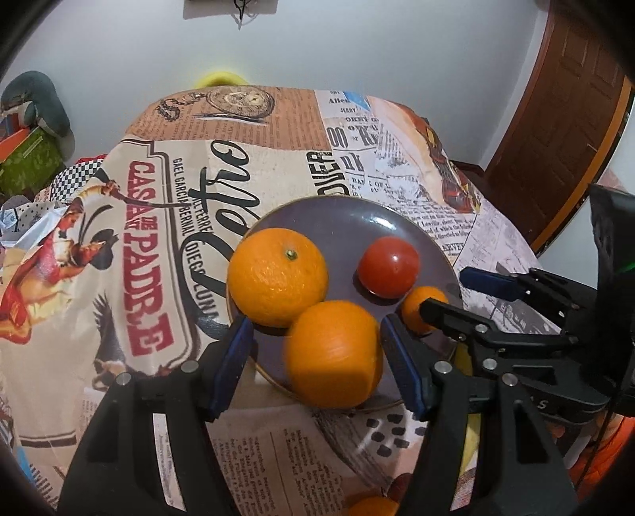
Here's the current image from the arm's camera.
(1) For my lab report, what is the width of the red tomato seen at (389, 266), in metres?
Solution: 0.045 m
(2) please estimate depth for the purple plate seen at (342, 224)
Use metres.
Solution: 0.232 m
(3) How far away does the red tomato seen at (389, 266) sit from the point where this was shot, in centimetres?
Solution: 17.0 cm
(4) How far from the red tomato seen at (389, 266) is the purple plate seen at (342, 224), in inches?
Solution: 3.1 in
